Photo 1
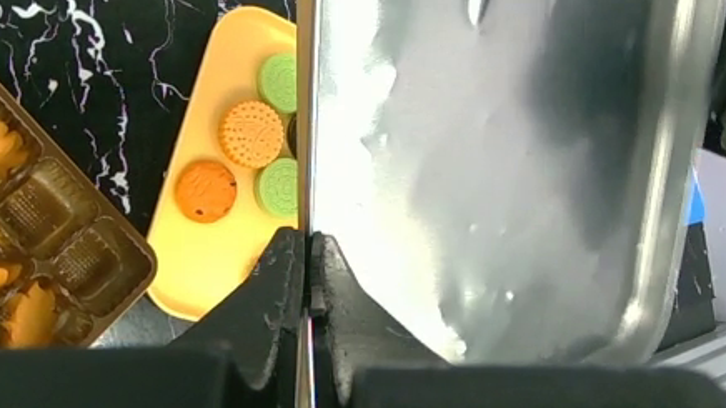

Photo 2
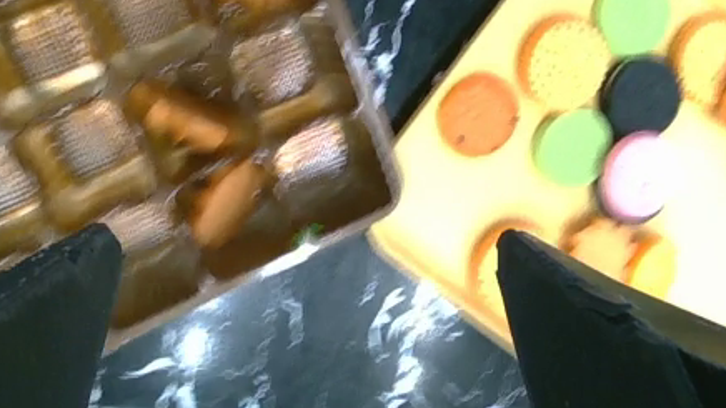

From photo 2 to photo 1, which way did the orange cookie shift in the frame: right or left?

Left.

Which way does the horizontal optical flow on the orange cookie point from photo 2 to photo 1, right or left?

Left.

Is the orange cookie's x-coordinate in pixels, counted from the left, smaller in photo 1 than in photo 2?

Yes.

